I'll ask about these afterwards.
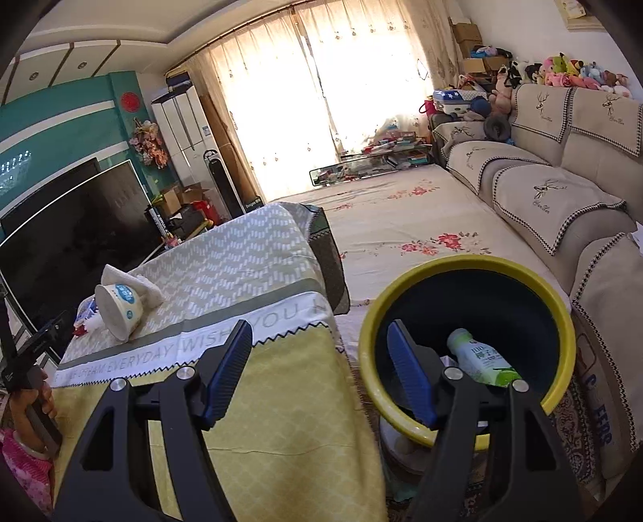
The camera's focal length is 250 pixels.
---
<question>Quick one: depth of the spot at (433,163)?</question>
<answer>Approx. 208.1 cm.</answer>
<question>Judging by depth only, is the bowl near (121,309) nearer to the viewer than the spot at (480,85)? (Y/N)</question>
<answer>Y.</answer>
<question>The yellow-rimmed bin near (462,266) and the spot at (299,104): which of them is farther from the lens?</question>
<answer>The spot at (299,104).</answer>
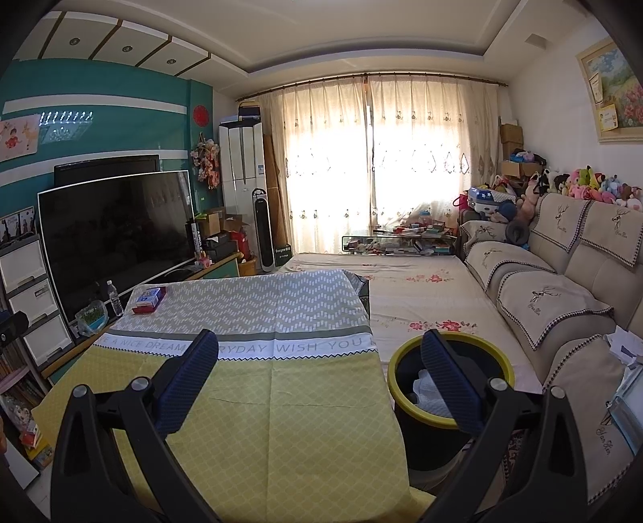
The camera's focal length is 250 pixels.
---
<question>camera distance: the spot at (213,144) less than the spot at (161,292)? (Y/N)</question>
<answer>N.</answer>
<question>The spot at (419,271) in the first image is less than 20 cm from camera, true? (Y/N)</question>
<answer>N.</answer>
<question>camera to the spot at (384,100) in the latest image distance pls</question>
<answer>Approx. 233.7 cm.</answer>
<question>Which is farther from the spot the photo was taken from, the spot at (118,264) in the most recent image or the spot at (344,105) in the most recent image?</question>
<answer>The spot at (344,105) in the most recent image.</answer>
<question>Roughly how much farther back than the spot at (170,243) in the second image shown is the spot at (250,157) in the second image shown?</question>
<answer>Approx. 68.6 cm.</answer>
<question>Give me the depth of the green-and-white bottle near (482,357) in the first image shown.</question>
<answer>Approx. 24.0 cm.</answer>
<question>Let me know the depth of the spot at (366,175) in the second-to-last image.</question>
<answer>Approx. 227.5 cm.</answer>
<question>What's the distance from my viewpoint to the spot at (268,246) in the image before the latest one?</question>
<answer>Approx. 35.6 cm.</answer>
